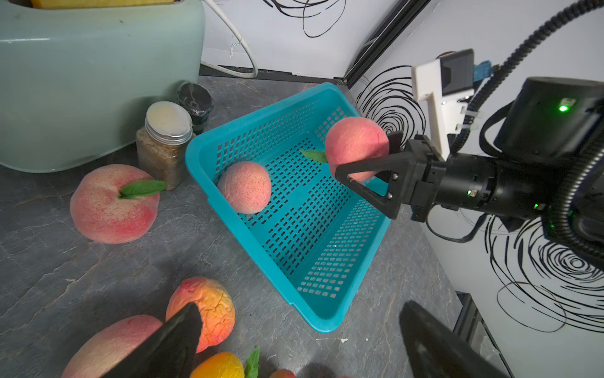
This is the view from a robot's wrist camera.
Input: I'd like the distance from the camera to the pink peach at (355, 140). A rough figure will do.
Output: 0.23 m
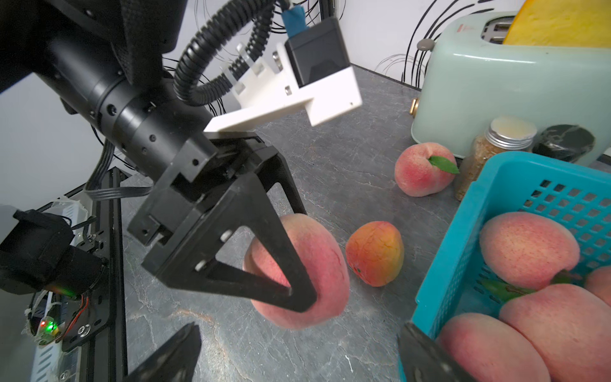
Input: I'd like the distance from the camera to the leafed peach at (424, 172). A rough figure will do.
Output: 0.29 m
